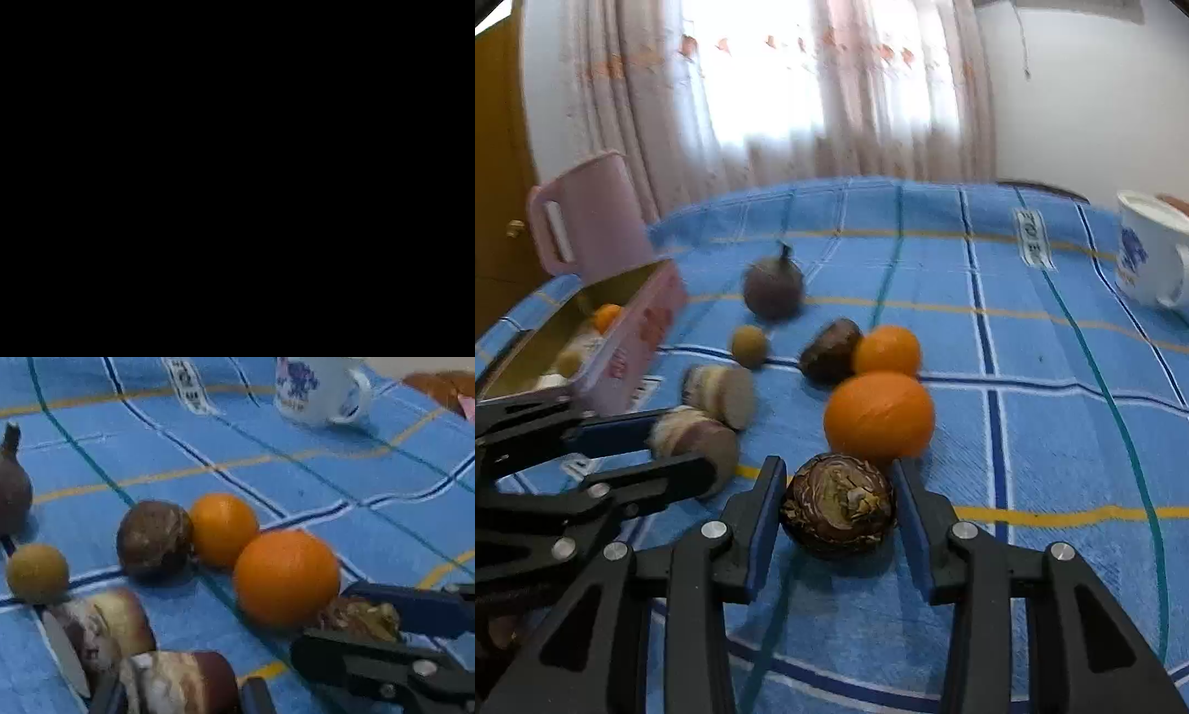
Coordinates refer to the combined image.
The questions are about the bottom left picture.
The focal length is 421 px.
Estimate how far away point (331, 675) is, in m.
0.131
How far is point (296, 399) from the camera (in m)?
0.408
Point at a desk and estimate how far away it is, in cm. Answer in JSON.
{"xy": [332, 472], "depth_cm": 32.0}
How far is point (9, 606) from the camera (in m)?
0.172
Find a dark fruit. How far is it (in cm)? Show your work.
Location: (155, 537)
Edges: (116, 541), (192, 541)
Apparent span = 192 - 116 = 76 px
True span ~ 3.5 cm
Distance = focal length * true span / apparent span = 421 * 3.5 / 76 = 19.4 cm
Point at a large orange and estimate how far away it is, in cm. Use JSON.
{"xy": [287, 578], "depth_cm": 16.2}
